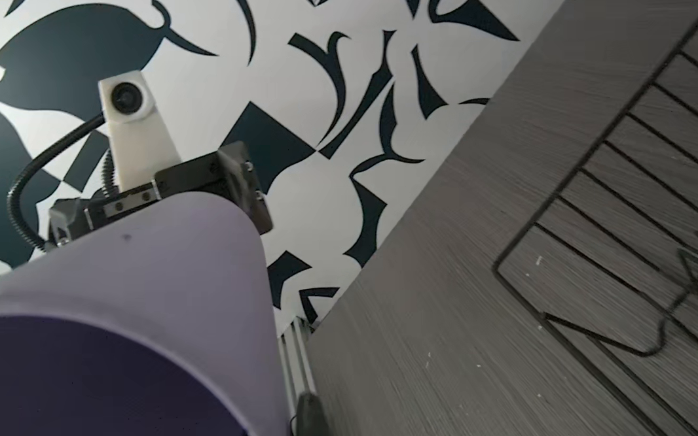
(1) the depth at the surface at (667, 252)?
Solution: Roughly 41.2 cm.
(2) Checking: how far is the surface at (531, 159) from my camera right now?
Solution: Roughly 57.0 cm.
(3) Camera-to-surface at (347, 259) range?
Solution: Roughly 81.4 cm.
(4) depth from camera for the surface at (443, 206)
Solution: Roughly 65.8 cm.
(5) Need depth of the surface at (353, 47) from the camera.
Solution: Roughly 66.7 cm.
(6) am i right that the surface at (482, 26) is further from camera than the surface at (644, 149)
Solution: Yes.
